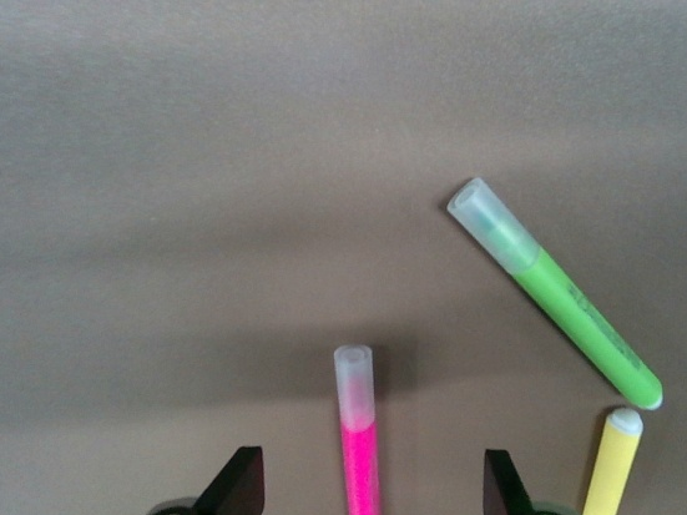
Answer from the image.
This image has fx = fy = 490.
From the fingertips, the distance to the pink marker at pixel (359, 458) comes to 6.4 centimeters.
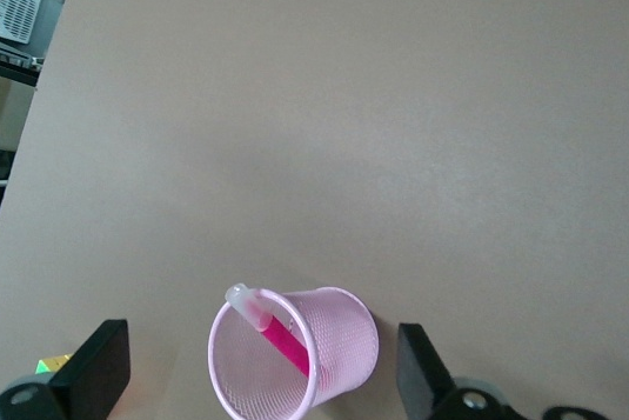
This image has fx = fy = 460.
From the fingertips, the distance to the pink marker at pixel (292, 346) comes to 18.4 centimeters.
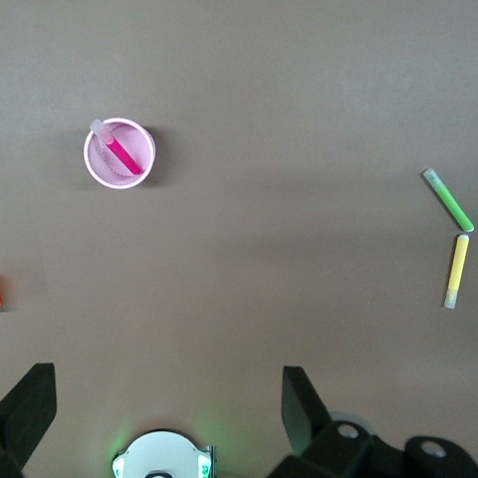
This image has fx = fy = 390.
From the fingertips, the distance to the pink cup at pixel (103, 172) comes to 42.8 centimeters.
